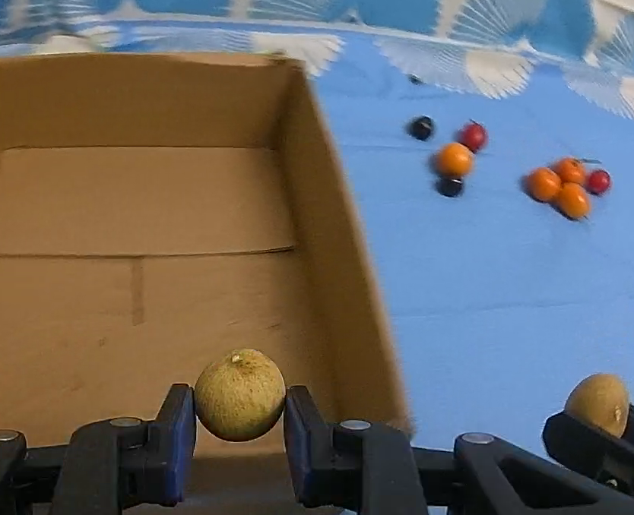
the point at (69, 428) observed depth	0.32 meters
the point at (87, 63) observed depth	0.42 meters
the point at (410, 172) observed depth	0.59 meters
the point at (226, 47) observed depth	0.65 meters
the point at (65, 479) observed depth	0.08 meters
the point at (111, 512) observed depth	0.07 meters
